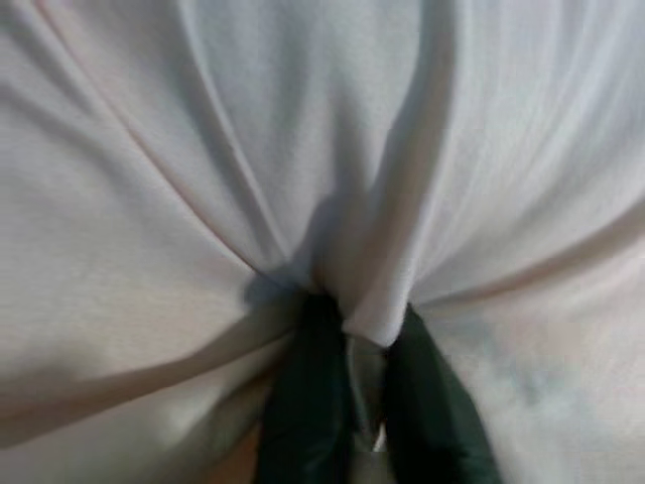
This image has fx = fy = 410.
pixel x=502, y=32 z-depth	6.7 centimeters
pixel x=312, y=166 z-depth	7.0 centimeters
pixel x=316, y=363 z-depth	6.9 centimeters
pixel x=468, y=257 z-depth	9.0 centimeters
pixel x=100, y=361 z-depth	7.5 centimeters
